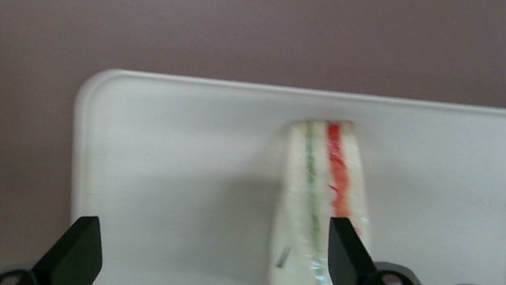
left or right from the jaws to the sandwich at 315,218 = right
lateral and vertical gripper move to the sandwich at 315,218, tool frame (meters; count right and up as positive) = [0.060, -0.048]
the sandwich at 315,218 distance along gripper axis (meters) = 0.099
